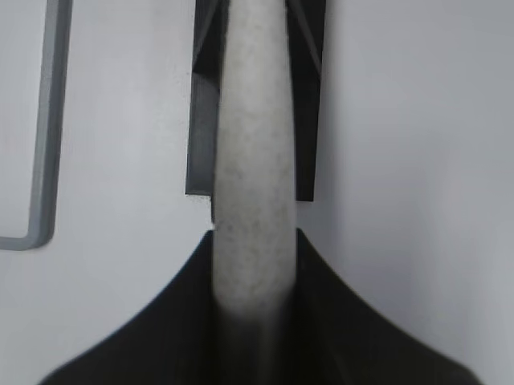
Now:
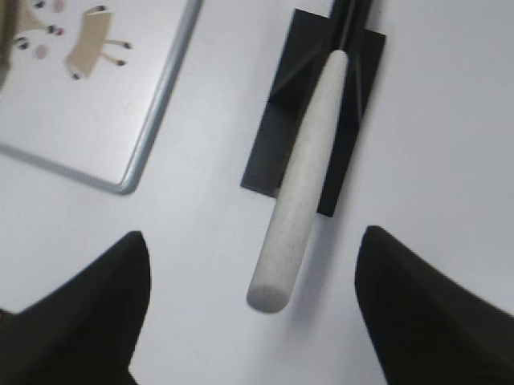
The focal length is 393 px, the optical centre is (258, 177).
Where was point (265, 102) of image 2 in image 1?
[190, 74]
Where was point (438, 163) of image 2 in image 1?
[433, 95]
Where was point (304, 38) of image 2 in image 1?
out of view
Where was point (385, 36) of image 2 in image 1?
out of view
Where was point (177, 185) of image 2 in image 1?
[106, 214]
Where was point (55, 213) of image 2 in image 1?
out of view
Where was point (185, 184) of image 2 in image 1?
[116, 209]
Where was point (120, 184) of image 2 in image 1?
[29, 237]
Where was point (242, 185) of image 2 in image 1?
[188, 192]
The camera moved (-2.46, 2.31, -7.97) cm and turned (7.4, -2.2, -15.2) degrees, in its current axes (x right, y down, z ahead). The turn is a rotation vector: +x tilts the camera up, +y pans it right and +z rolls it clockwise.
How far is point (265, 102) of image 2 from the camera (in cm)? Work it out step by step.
In image 1: (190, 74)
Lens distortion: small
Without the rotation = (190, 74) rotated by (-7.4, 2.2, 15.2) degrees = (229, 115)
Disparity in x = 229 - 265 = -36 px
Pixels from centre = 229 - 258 = -29 px
Depth = (focal length * move right - pixels from centre * move ahead) / disparity = (393 * (-2.46) - (-29) * (-7.97)) / (-36) = (-966.78 - 231.13) / (-36) = -1197.91 / (-36) = 33.3 cm
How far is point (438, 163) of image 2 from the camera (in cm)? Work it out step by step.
In image 1: (433, 95)
Lens distortion: small
Without the rotation = (433, 95) rotated by (-7.4, 2.2, 15.2) degrees = (458, 196)
Disparity in y = 196 - 163 = 33 px
Pixels from centre = 196 - 177 = 19 px
Depth = (focal length * move down - pixels from centre * move ahead) / disparity = (393 * 2.31 - 19 * (-7.97)) / 33 = (907.83 - (-151.43)) / 33 = 1059.26 / 33 = 32.1 cm
